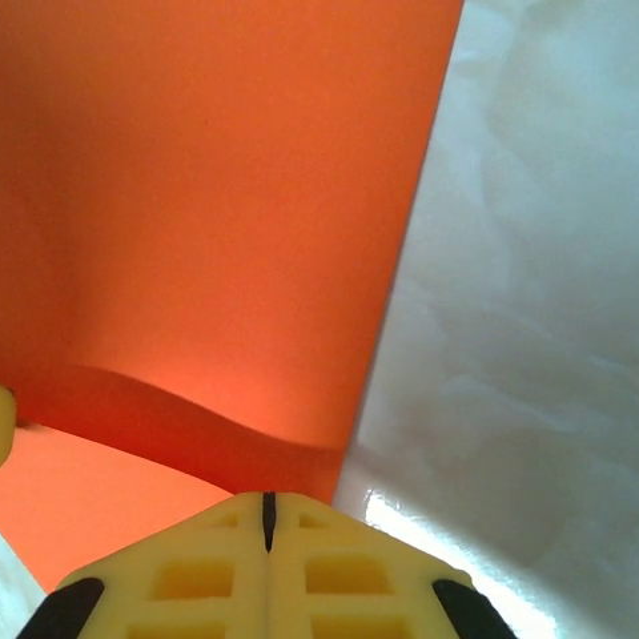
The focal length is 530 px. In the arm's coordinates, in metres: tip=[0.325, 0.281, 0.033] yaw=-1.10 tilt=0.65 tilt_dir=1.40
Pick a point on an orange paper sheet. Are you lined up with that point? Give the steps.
Orange paper sheet: pixel (168, 222)
Going straight down, the gripper lands at: (323, 483)
Error right in the image ≈ -0.036 m
Error up in the image ≈ 0.057 m
Image right, in the arm's axes = (cos(yaw), sin(yaw)) = (cos(-1.10), sin(-1.10)) = (0.454, -0.891)
Image up, in the arm's axes = (-sin(yaw), cos(yaw)) = (0.891, 0.454)
Move = error right × image right + error up × image up = -0.036 × (0.454, -0.891) + 0.057 × (0.891, 0.454) = (0.034, 0.058) m
Goal = tip + move = (0.325, 0.281) + (0.034, 0.058) = (0.359, 0.339) m
Length of the move = √(0.034² + 0.058²) = 0.067 m
Lined up (within 0.02 m)? 0.067 ≥ 0.02, so no
